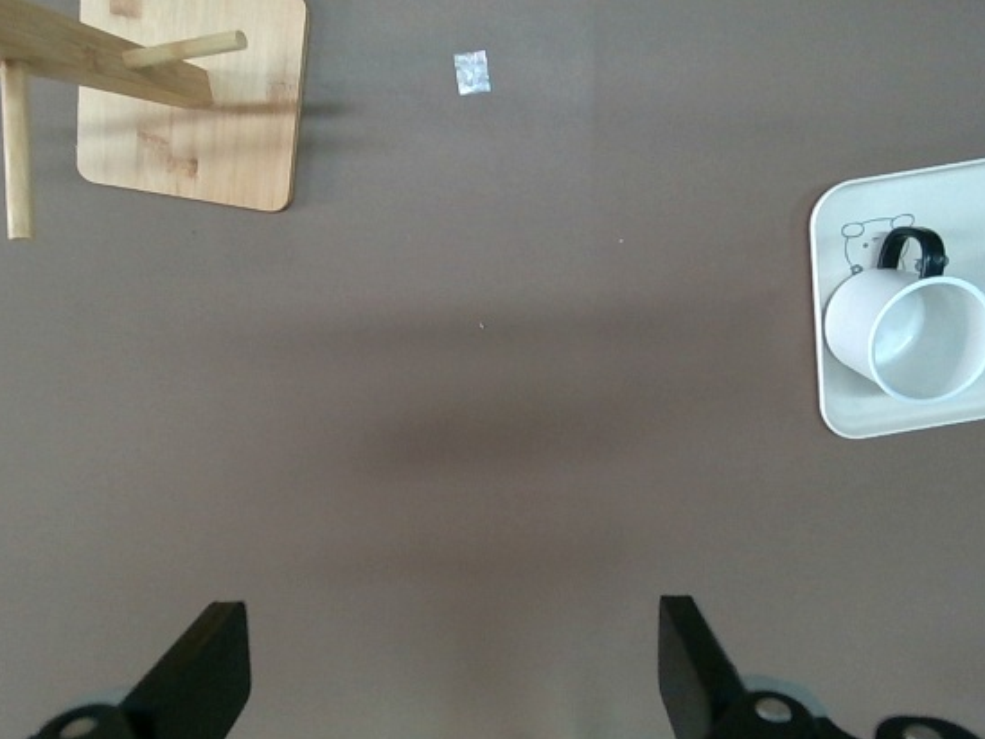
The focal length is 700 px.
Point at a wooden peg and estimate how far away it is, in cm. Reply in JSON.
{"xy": [227, 42], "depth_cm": 36.6}
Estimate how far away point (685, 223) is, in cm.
55.6
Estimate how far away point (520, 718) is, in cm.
66.2
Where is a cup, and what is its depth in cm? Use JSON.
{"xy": [914, 333], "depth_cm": 58.3}
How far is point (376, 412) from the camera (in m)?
0.59
